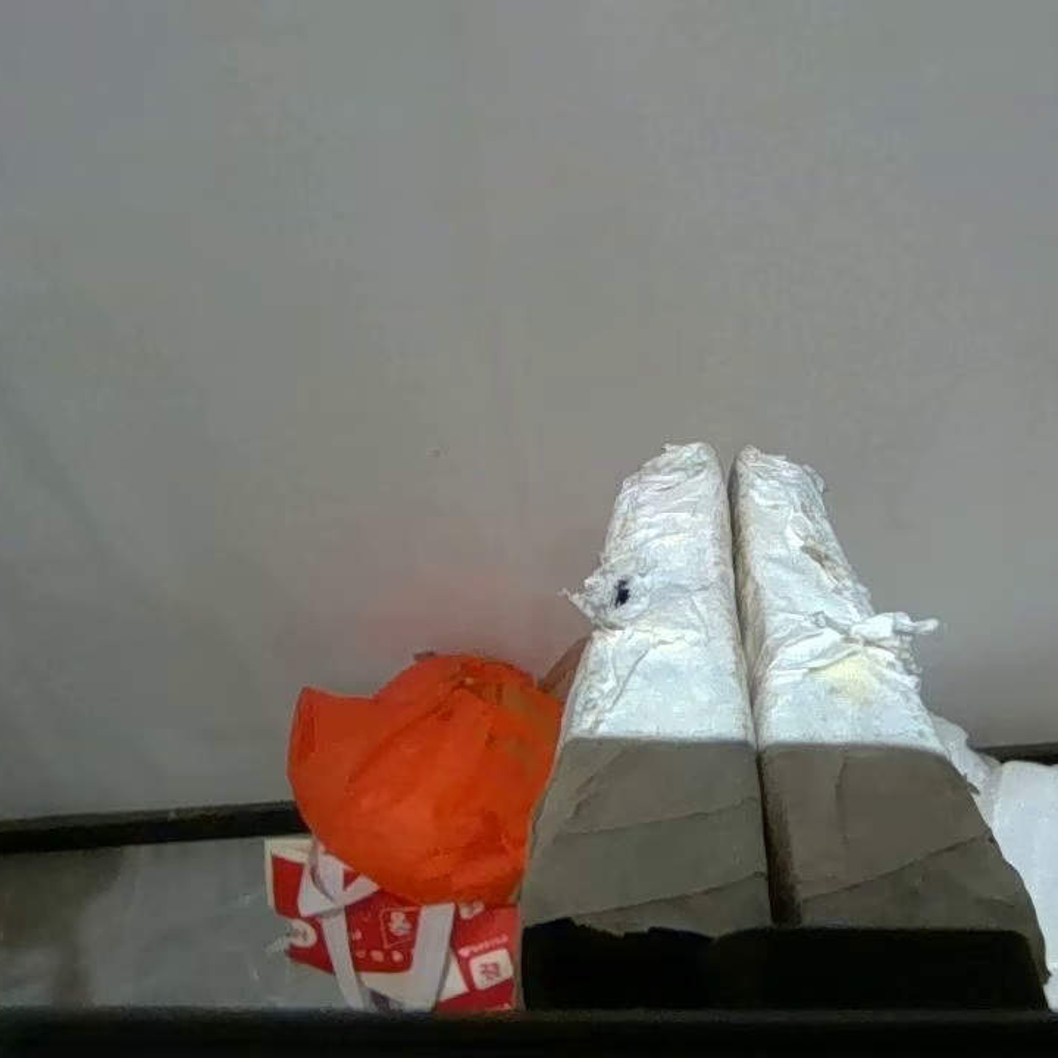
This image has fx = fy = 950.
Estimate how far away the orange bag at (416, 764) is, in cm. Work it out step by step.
Physical span ≈ 18.6 cm
Edges: (388, 889), (442, 656)
Span in pixels = √((442 − 388)² + (889 − 656)²) = 239 px
Distance = focal length × physical span / span in pixels = 950 × 18.6 / 239 = 73.9 cm
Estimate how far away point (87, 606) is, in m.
0.781
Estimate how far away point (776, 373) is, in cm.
65.9
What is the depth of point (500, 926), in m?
0.753
